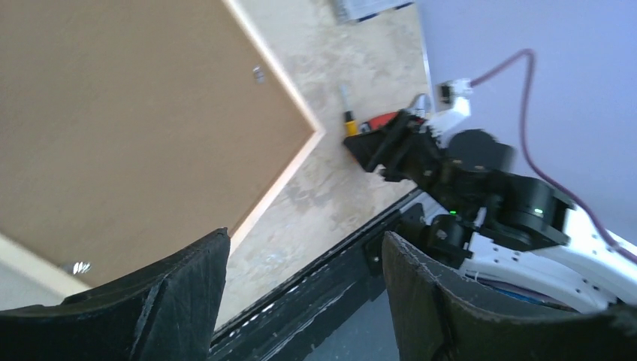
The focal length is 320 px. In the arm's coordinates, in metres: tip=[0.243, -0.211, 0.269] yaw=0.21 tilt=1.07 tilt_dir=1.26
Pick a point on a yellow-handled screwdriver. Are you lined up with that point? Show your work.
Yellow-handled screwdriver: at (350, 122)
Going straight down, the gripper lands at: (151, 210)
Error right in the image ≈ 0.291 m
Error up in the image ≈ 0.132 m
Image right, in the arm's axes = (cos(yaw), sin(yaw)) = (cos(0.21), sin(0.21)) = (0.978, 0.208)
Image up, in the arm's axes = (-sin(yaw), cos(yaw)) = (-0.208, 0.978)
Move = error right · image right + error up · image up = 0.291 · (0.978, 0.208) + 0.132 · (-0.208, 0.978) = (0.257, 0.190) m
New position = tip + move = (0.243, -0.211) + (0.257, 0.190) = (0.500, -0.021) m
Length of the move = √(0.257² + 0.190²) = 0.320 m
Lined up (within 0.02 m)? 0.320 ≥ 0.02, so no
